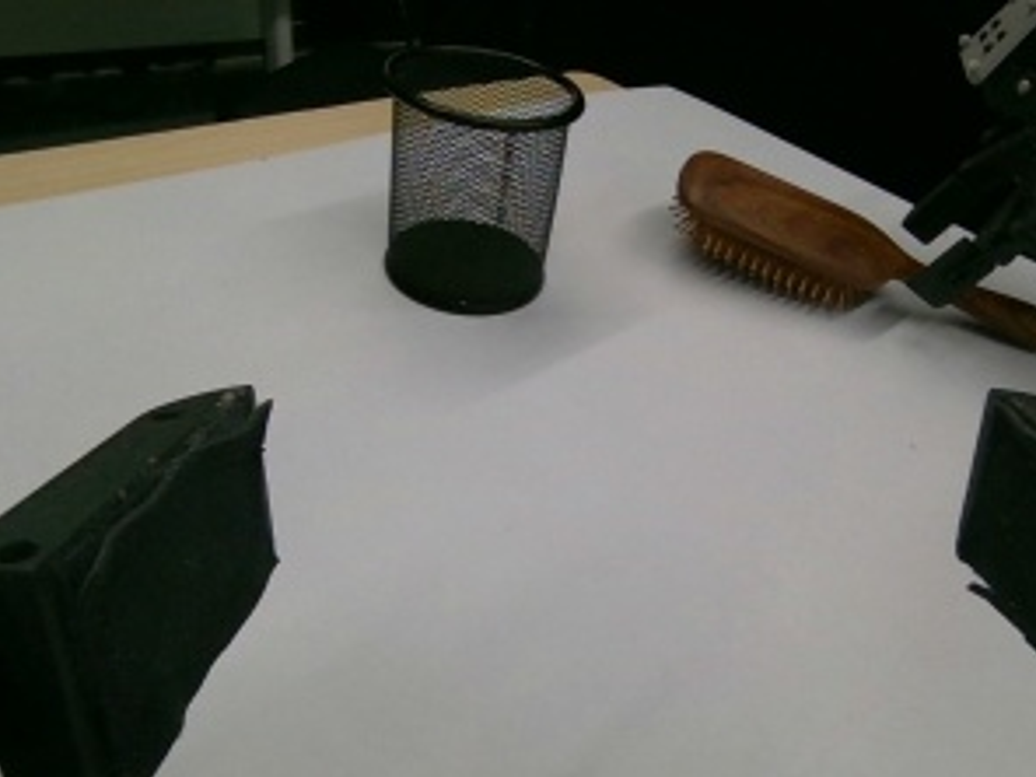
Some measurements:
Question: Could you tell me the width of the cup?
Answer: 74 mm

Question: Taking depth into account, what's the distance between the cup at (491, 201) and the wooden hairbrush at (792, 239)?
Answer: 177 mm

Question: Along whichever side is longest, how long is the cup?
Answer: 127 mm

